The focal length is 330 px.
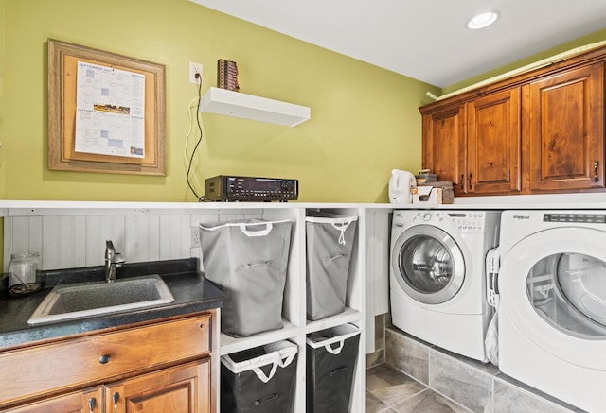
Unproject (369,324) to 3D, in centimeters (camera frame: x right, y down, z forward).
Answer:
(52, 93, 255)

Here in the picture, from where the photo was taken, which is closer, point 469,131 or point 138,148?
point 138,148

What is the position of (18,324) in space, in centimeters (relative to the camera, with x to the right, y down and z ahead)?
(-92, 38, 105)

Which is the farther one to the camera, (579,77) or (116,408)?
(579,77)

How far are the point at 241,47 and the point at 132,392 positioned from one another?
1906 millimetres

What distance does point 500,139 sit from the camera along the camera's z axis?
97.2 inches

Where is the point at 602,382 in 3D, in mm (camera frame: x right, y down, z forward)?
(1390, 817, 1511)

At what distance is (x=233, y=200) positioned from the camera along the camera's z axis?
161cm

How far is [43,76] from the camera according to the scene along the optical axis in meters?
1.54

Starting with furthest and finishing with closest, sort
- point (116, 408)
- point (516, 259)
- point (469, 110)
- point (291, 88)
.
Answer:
point (469, 110) → point (291, 88) → point (516, 259) → point (116, 408)

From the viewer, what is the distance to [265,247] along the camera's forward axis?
62.7 inches

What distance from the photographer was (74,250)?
1596mm

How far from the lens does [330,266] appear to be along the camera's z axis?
1825 millimetres

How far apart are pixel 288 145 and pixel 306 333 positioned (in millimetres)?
1223

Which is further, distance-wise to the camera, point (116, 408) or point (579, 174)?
point (579, 174)

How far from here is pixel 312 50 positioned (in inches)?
92.7

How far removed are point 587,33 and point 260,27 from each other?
2169mm

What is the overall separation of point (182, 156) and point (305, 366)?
4.39ft

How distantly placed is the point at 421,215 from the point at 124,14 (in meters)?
2.18

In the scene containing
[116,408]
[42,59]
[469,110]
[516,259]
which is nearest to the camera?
[116,408]

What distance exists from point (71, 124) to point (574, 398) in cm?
281

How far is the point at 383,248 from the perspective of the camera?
8.67ft

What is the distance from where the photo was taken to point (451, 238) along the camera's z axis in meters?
2.16
